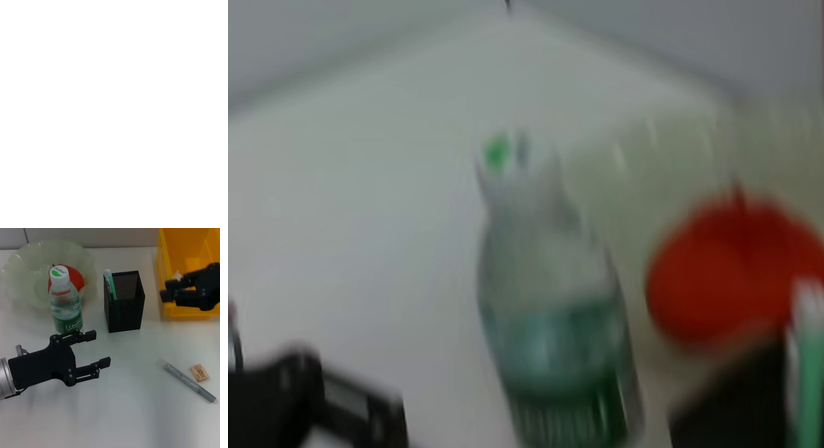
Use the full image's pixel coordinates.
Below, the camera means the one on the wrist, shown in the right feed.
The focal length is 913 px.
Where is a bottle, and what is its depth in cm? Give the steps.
Location: (552, 339)
Edges: (479, 311), (618, 284)
Size in pixels = √((618 − 479)² + (311 − 284)²) = 142 px
Physical size ≈ 5.8 cm
Depth = focal length × physical size / size in pixels = 913 × 5.8 / 142 = 37.3 cm
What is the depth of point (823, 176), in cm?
53.3
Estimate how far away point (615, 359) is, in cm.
37.8
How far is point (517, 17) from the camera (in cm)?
91.0
